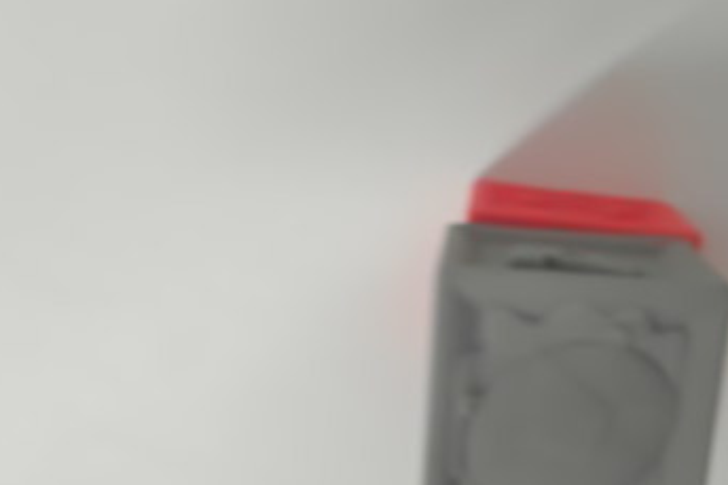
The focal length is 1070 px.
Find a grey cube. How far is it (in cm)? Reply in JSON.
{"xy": [576, 394], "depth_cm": 19.7}
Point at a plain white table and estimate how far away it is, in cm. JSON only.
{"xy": [77, 187], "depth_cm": 29.0}
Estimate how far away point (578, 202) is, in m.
0.280
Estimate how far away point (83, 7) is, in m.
0.277
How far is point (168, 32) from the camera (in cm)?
27.9
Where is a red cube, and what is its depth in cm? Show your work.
Position in the image: (587, 210)
Opposite edges: (470, 199), (693, 225)
Span in the image = √((693 - 470)² + (225 - 199)²) = 225 px
Actual span ≈ 5.5 cm
Distance = focal length × actual span / span in the image = 1070 × 5.5 / 225 = 26.2 cm
